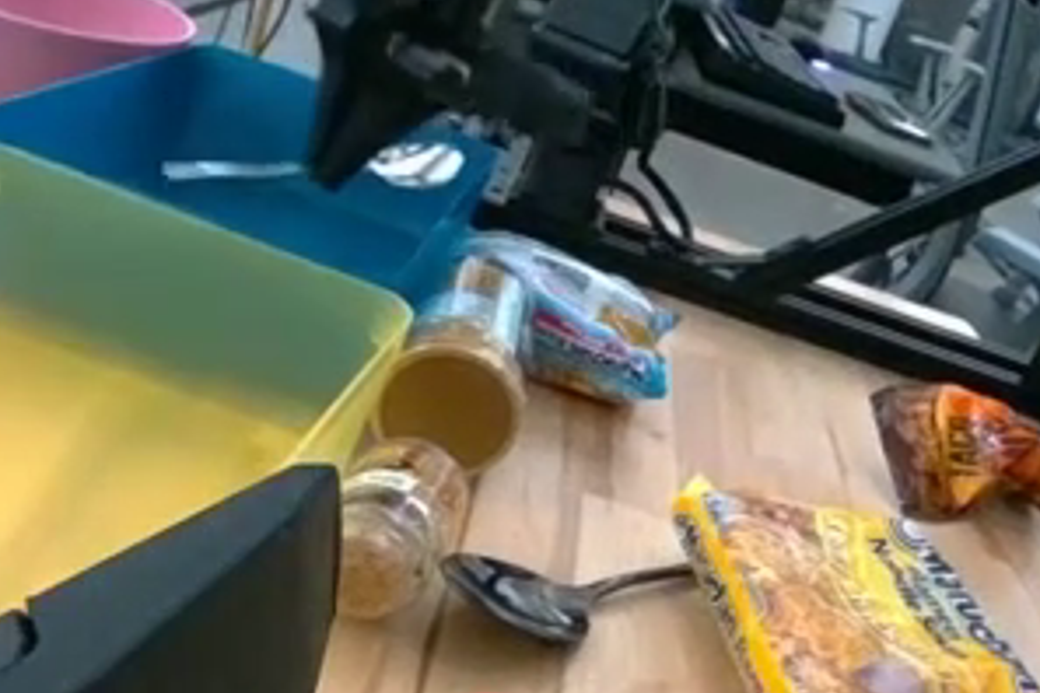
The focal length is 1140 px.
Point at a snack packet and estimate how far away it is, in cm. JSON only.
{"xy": [971, 453], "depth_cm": 60.3}
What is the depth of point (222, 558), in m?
0.08
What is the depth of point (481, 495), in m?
0.45
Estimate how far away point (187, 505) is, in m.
0.38
